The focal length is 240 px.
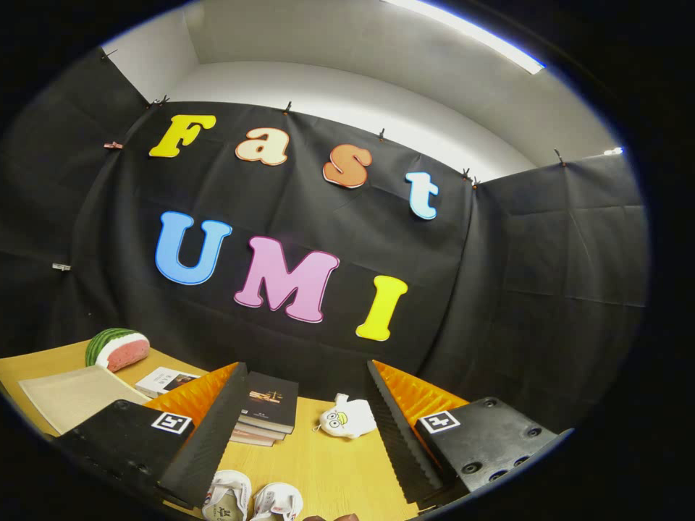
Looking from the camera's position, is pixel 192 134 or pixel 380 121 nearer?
pixel 192 134

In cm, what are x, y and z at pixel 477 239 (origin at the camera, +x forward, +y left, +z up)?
(113.3, -69.8, 13.0)

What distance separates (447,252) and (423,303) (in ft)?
1.016

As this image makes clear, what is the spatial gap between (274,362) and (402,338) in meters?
0.573

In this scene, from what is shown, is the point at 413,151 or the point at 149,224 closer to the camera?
the point at 149,224

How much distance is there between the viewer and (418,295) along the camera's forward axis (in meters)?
1.040

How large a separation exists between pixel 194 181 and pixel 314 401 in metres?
1.168

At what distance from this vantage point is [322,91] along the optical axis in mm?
1239

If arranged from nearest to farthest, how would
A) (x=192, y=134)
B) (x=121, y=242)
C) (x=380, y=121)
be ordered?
(x=121, y=242), (x=192, y=134), (x=380, y=121)

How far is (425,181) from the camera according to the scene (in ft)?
3.663

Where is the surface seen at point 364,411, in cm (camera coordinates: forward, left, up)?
(57.6, -7.2, -51.3)

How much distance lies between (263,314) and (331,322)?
0.276 m

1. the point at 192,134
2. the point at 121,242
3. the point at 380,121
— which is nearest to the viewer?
the point at 121,242

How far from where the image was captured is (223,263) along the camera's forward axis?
84.9 cm

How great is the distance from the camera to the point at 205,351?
0.786 meters

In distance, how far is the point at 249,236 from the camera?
88.4 cm

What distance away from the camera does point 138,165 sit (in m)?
0.768

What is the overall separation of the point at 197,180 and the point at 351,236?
74.7 centimetres

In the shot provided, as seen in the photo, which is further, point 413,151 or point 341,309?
point 413,151

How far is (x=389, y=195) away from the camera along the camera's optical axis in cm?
105.2

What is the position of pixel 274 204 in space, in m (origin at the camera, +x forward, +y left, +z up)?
(0.920, 0.292, 0.268)

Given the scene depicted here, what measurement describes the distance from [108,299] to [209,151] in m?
0.962

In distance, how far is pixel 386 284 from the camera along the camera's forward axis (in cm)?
100.5
